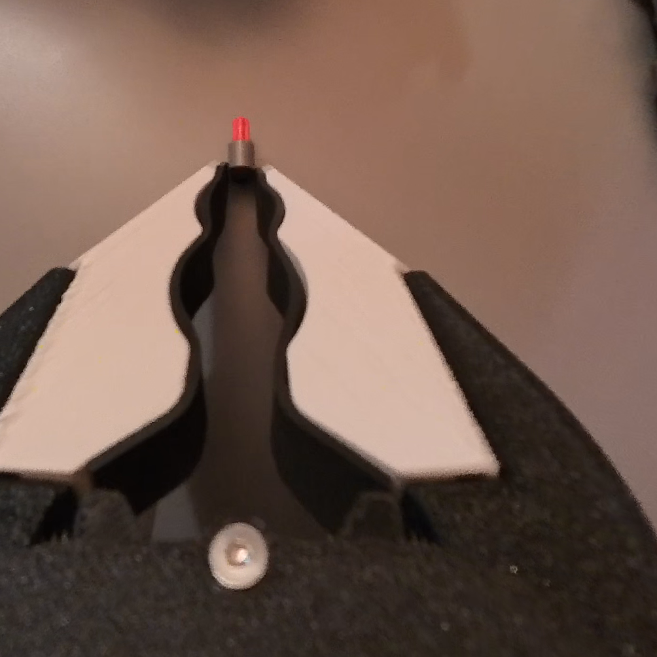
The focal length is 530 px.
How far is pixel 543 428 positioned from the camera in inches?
3.06

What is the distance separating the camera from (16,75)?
13.8cm

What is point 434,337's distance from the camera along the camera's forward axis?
0.287 ft

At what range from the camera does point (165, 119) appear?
146 mm

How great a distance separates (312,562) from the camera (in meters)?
0.058

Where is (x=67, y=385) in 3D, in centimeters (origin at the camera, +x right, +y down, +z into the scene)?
(-3.7, 0.7, 7.2)

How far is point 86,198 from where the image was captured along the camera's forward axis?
0.142m

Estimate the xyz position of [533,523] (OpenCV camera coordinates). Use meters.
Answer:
(0.021, 0.020, 0.069)

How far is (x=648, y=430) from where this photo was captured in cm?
16.7

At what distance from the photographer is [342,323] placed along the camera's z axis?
87 millimetres

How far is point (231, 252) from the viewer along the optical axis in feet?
0.488

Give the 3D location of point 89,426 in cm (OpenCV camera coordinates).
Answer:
(-3.2, 1.2, 6.8)
